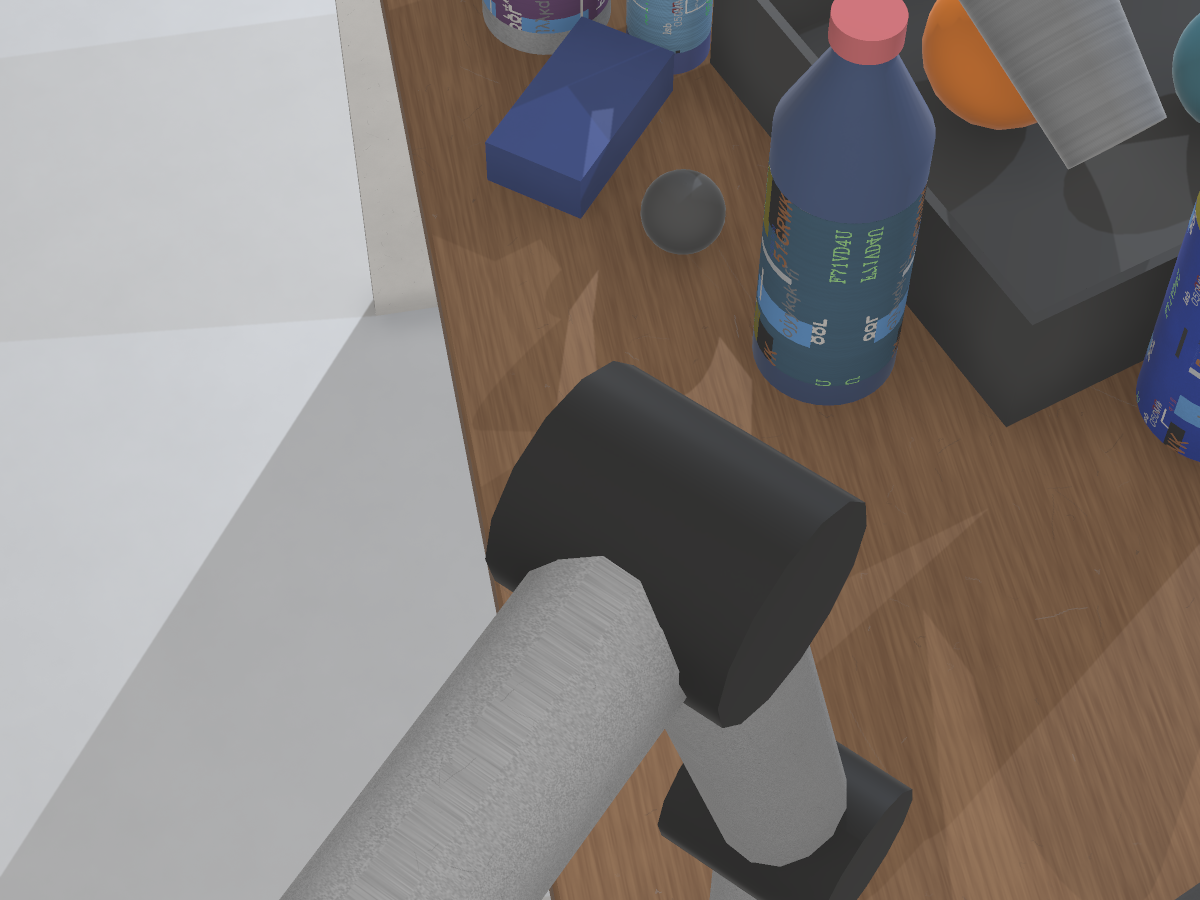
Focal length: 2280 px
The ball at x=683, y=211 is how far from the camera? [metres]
1.057 m
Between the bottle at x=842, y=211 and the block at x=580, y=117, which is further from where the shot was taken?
The block
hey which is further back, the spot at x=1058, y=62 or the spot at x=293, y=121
The spot at x=293, y=121
